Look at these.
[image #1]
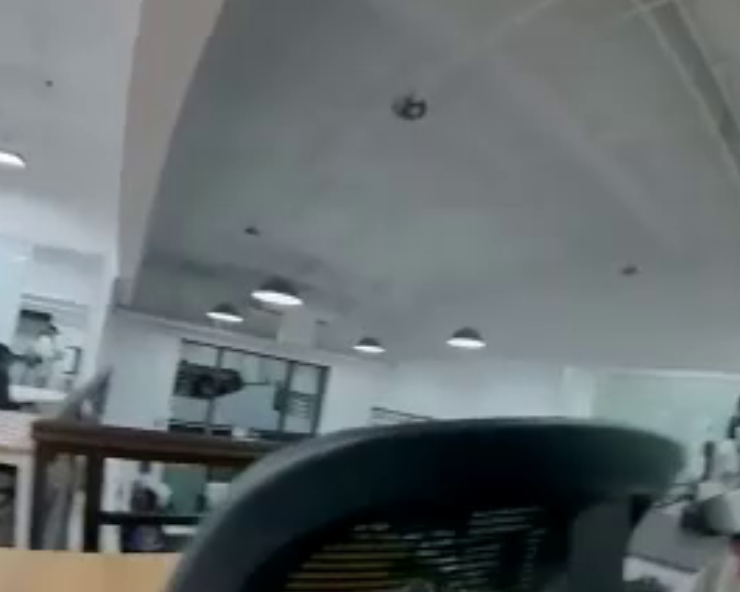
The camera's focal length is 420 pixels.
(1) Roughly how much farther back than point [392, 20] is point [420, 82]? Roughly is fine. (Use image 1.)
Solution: 0.5 meters
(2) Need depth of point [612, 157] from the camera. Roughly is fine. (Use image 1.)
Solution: 3.3 meters
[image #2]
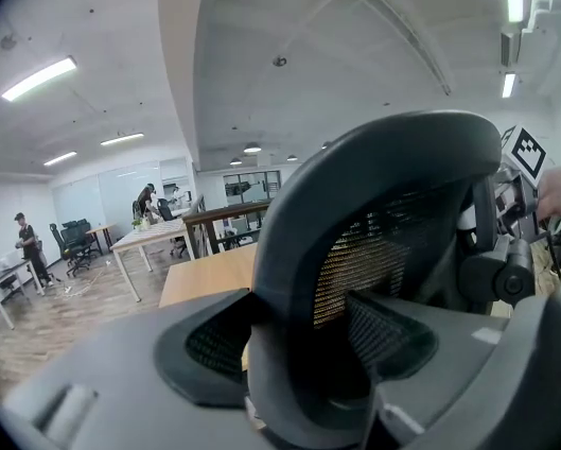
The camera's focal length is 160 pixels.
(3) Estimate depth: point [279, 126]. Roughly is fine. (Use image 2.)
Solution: 5.3 meters
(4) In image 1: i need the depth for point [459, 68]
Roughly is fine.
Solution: 2.9 meters
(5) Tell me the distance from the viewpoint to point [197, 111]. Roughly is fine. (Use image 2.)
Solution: 3.5 meters
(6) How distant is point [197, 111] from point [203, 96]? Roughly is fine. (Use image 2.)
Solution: 0.7 meters
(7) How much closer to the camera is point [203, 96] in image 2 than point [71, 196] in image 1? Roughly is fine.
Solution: 2.0 meters
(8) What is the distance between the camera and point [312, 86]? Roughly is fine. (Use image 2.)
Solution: 3.0 meters
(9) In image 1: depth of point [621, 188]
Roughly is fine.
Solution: 3.6 meters
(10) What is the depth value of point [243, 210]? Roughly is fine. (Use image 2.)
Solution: 1.3 meters
